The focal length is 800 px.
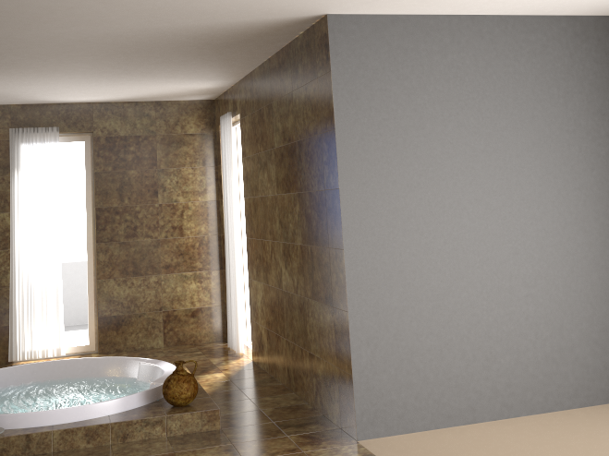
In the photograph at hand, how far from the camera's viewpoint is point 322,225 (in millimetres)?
5163

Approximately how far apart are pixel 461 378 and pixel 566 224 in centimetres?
120

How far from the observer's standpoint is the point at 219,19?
4.75 metres

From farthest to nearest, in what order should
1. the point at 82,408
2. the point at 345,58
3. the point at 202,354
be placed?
1. the point at 202,354
2. the point at 82,408
3. the point at 345,58

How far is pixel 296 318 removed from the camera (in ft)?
19.4

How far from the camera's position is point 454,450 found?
181 inches

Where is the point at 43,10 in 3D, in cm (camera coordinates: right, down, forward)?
(-144, -119, 425)

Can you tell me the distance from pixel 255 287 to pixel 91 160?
240 centimetres

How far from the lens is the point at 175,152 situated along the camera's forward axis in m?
8.32

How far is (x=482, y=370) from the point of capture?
16.7 feet

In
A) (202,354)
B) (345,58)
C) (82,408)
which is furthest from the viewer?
(202,354)

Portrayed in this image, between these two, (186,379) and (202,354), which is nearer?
(186,379)

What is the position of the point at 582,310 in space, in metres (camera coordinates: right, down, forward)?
(1.76, 0.50, 5.29)

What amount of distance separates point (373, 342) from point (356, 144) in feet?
3.81

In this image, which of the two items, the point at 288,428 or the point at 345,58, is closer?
the point at 345,58

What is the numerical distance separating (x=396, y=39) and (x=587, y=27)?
55.4 inches

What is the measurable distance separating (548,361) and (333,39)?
2.40 meters

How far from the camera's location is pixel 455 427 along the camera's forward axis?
5.02 meters

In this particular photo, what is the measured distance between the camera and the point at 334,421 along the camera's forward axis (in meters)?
5.22

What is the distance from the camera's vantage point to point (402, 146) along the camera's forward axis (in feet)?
16.2

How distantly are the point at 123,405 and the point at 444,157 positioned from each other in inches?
101

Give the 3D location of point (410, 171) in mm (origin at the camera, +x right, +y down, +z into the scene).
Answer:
(653, -353, 4945)

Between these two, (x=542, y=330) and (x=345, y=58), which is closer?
(x=345, y=58)
